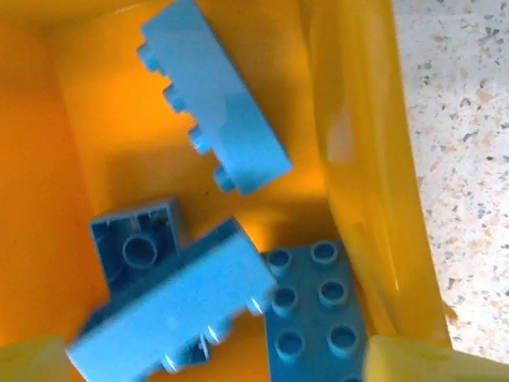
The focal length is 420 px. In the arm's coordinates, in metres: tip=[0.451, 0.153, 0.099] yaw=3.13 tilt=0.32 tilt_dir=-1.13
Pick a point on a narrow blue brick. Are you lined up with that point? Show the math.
Narrow blue brick: pixel (190, 297)
Spot straight below the gripper: (229, 305)
Gap right in the picture: about -0.011 m
Gap up in the picture: about 0.003 m
Picture right, in the arm's axes = (cos(yaw), sin(yaw)) = (cos(3.13), sin(3.13)) = (-1.000, 0.012)
Picture up, in the arm's axes = (-sin(yaw), cos(yaw)) = (-0.012, -1.000)
Move = gap right * picture right + gap up * picture up = -0.011 * (-1.000, 0.012) + 0.003 * (-0.012, -1.000) = (0.011, -0.003) m
Goal = tip + move = (0.451, 0.153) + (0.011, -0.003) = (0.462, 0.150) m
Distance to move = sqrt(0.011^2 + (-0.003)^2) = 0.011 m
Lined up (within 0.02 m)? 0.011 < 0.02, so yes
